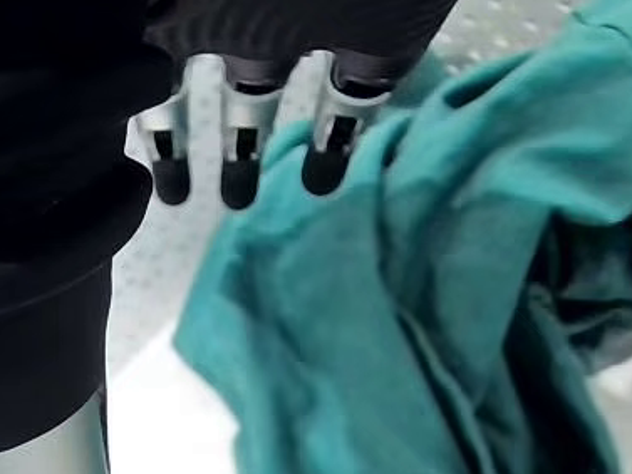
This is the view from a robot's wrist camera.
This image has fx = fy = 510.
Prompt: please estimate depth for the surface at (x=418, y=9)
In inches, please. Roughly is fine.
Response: 4 in

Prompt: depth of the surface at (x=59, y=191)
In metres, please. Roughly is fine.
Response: 0.05 m

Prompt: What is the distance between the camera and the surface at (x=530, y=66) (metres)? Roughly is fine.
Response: 0.19 m

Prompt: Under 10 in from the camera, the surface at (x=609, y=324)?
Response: Yep

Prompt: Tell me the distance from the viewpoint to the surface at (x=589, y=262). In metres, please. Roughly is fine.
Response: 0.20 m

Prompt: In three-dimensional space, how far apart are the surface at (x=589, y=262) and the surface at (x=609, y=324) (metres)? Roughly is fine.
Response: 0.03 m

